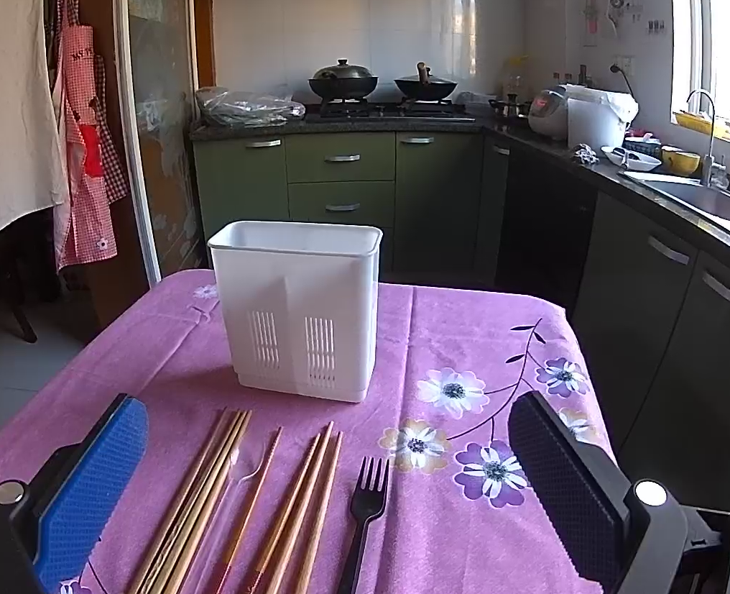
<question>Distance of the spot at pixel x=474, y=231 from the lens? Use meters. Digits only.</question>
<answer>2.0</answer>
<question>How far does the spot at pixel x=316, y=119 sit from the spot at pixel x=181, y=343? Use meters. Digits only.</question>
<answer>1.6</answer>
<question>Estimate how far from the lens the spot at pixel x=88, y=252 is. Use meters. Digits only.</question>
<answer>1.2</answer>
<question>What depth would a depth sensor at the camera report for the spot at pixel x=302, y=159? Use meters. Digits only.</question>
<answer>1.8</answer>
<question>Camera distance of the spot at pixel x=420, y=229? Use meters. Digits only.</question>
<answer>2.0</answer>
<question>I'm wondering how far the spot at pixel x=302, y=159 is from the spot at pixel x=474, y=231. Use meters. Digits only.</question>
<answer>0.9</answer>
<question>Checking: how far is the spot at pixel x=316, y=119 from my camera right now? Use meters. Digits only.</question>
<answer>1.8</answer>
